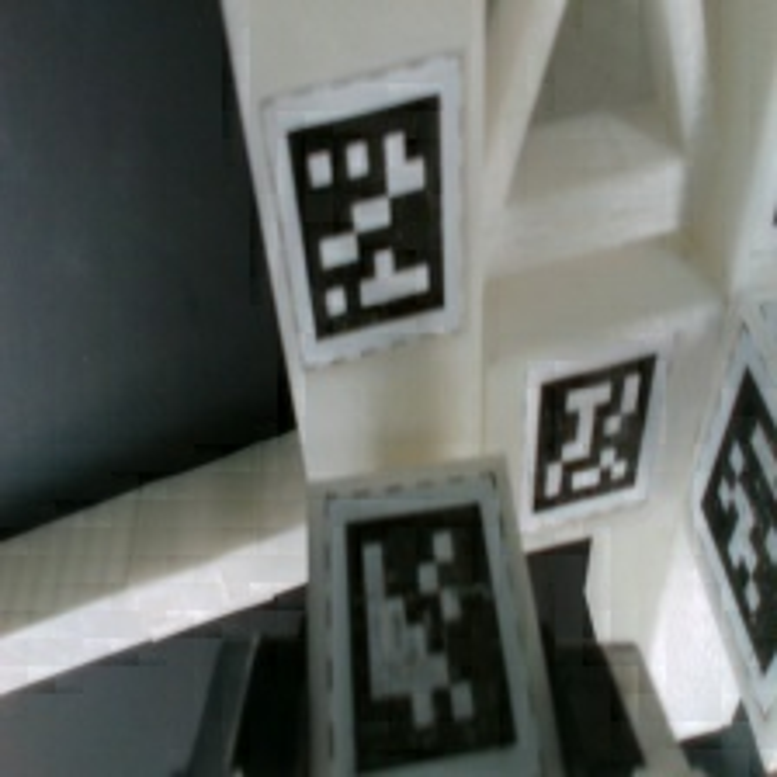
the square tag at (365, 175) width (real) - 2.6 cm.
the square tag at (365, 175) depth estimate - 7.6 cm.
